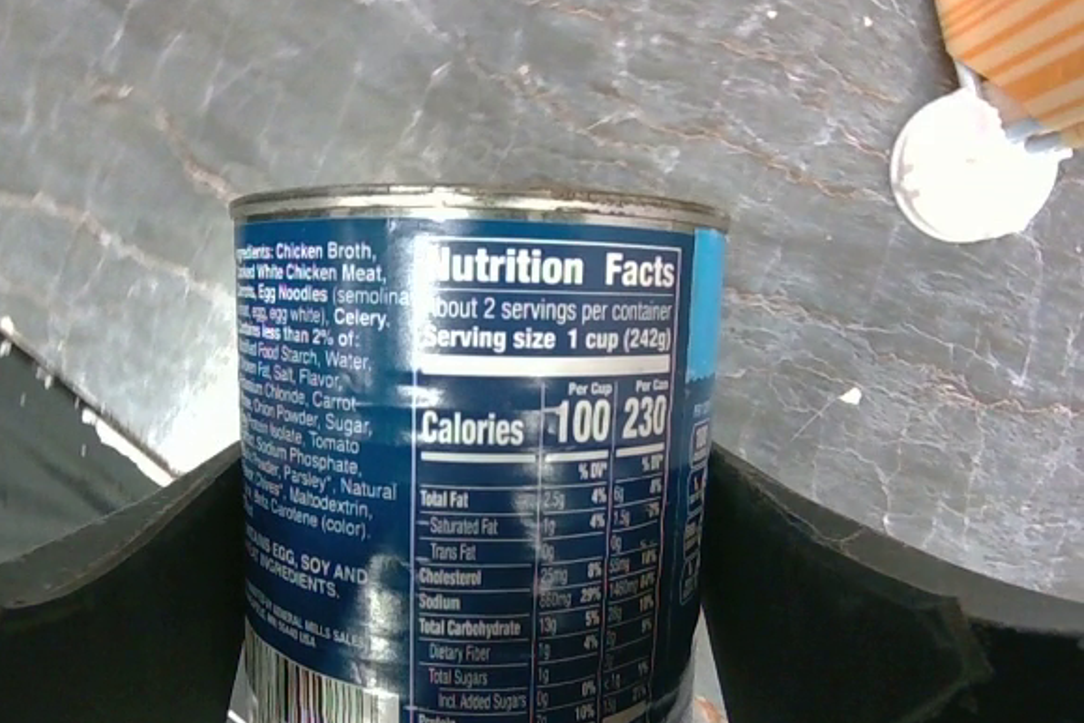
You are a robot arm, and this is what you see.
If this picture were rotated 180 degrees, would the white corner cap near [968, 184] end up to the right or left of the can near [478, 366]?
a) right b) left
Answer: b
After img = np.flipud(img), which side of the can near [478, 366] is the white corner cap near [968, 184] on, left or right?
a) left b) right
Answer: b
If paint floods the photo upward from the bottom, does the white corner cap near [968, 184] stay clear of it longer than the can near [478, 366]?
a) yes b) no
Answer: a
